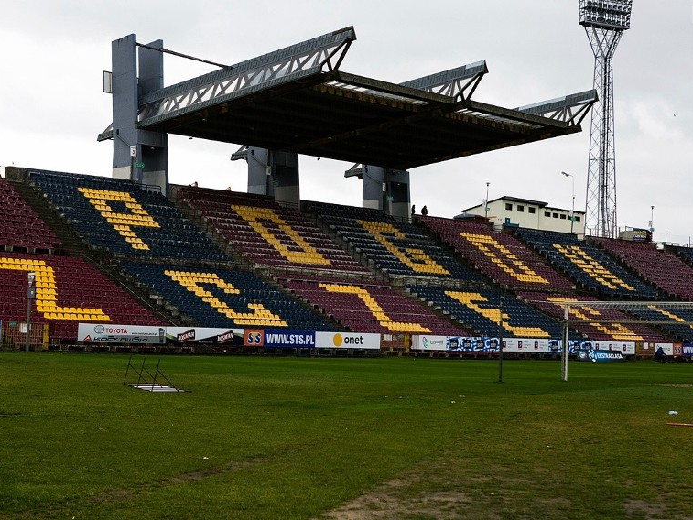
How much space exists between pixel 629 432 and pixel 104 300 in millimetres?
39872

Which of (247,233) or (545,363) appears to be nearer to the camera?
(545,363)

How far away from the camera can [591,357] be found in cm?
6733

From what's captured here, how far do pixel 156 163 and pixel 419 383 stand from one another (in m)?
42.5

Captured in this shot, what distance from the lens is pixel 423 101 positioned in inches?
2418

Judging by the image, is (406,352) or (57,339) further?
(406,352)

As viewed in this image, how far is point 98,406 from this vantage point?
2133 cm

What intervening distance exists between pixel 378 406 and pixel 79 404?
25.1 feet

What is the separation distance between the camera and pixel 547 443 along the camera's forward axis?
17778mm

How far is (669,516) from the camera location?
11347mm

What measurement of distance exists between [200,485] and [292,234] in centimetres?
6234

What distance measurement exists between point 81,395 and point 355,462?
36.7ft

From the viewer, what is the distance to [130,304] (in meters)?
55.0

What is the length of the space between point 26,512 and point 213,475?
3250mm

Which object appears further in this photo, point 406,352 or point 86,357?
point 406,352

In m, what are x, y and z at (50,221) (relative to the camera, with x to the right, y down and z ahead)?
(-19.75, -2.60, 62.39)

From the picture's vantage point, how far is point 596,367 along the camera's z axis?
56583 mm

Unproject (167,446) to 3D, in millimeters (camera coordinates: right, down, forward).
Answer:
(-3049, 3166, 15847)

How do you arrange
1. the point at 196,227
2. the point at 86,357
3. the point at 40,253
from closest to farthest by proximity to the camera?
1. the point at 86,357
2. the point at 40,253
3. the point at 196,227

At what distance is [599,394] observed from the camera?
1228 inches

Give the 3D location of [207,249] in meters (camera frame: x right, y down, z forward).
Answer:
(-10.07, -0.76, 67.45)

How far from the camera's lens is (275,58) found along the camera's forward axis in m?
58.1

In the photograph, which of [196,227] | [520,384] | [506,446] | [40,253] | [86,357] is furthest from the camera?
[196,227]
